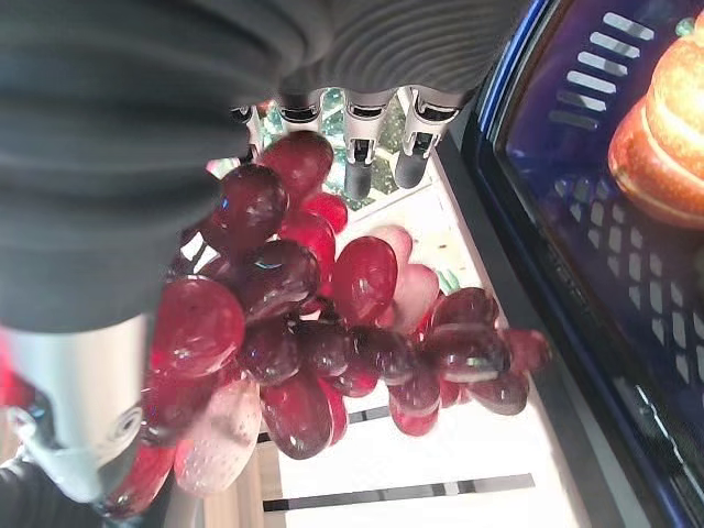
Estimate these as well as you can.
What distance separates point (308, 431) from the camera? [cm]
roughly 10.6 cm
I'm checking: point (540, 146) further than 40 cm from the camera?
nope
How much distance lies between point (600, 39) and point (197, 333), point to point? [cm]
roughly 35.6 cm
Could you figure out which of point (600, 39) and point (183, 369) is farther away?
point (600, 39)
